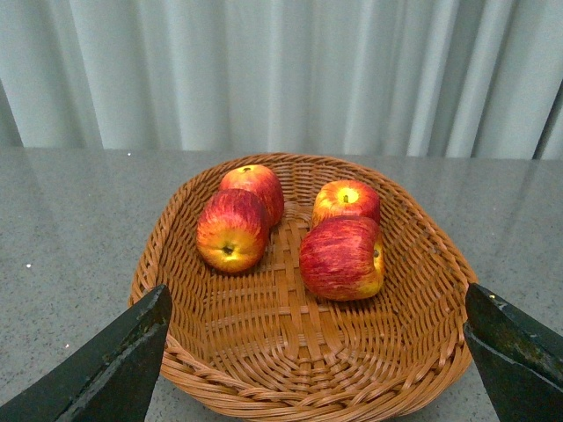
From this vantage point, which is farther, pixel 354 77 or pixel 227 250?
pixel 354 77

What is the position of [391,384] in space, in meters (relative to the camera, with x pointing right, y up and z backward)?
(0.054, -0.082, -0.170)

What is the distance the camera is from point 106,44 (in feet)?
1.880

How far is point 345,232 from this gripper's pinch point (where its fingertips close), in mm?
165

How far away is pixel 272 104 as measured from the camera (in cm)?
60.5

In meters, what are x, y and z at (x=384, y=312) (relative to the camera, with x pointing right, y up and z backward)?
(0.084, -0.078, -0.284)

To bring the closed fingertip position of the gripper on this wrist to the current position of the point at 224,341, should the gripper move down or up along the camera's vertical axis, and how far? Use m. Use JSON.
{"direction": "down", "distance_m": 0.070}

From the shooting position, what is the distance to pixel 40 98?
62.1 cm

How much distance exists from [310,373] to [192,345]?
3.18 inches

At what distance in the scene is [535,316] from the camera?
0.300m

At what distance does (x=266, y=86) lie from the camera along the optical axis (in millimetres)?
602

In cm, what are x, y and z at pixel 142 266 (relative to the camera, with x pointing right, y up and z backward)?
(-9.9, -3.6, -24.8)

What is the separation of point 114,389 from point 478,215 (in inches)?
18.94

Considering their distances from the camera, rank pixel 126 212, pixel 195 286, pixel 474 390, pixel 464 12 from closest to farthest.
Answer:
1. pixel 474 390
2. pixel 195 286
3. pixel 126 212
4. pixel 464 12

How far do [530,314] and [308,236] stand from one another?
0.208 m

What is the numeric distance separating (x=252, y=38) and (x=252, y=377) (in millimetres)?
536

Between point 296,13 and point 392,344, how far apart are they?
0.512 m

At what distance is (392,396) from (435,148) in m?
0.589

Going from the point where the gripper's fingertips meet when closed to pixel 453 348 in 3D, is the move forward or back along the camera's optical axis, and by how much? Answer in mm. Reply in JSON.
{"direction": "forward", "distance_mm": 85}

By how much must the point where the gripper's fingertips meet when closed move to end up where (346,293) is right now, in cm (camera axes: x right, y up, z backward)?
(4.1, -3.7, -16.6)

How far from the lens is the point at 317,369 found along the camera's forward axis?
0.237m

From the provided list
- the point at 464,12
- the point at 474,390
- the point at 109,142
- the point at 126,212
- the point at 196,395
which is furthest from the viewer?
the point at 109,142

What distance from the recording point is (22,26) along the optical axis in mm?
567

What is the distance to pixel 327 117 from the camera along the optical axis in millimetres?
648

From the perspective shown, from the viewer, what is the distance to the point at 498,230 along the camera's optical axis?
422 millimetres

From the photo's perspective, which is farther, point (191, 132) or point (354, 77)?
point (191, 132)

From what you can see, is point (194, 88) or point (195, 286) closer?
point (195, 286)
